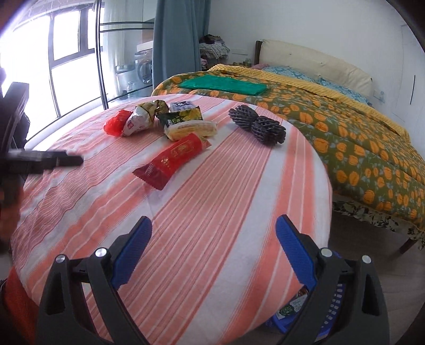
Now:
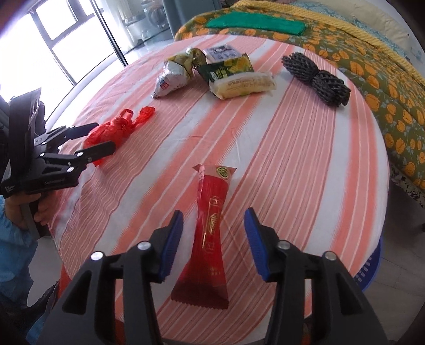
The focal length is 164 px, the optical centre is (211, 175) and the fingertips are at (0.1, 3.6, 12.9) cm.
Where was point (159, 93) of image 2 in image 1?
[125, 132]
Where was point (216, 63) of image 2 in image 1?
[173, 112]
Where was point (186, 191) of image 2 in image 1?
[127, 200]
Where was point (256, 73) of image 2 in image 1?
[202, 121]
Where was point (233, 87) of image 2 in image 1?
[181, 131]
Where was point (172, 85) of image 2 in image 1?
[136, 125]
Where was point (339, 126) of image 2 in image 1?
[273, 159]
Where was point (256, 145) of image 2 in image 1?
[191, 172]
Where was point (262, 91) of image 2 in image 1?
[207, 136]
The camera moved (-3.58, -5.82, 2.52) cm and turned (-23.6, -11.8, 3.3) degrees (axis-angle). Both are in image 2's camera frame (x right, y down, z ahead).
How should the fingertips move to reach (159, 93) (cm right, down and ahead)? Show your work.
In image 1: (125, 132)
Lens distortion: too large to triangulate
Depth ≈ 23.2 cm
Right of the camera ≈ -8.5 cm
Down from the camera ≈ -13.3 cm
Offset = (right, down, depth) - fingertips = (-8.5, -13.3, 23.2) - (0.1, 3.6, 12.9) = (-8.6, -16.9, 10.3) cm
Between the fingers? no
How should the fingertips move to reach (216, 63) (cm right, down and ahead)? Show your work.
In image 1: (173, 112)
Lens distortion: too large to triangulate
Depth ≈ 21.0 cm
Right of the camera ≈ 0.6 cm
Down from the camera ≈ -17.4 cm
Offset = (right, down, depth) - fingertips = (0.6, -17.4, 21.0) - (0.1, 3.6, 12.9) = (0.5, -21.0, 8.1) cm
Between the fingers? no
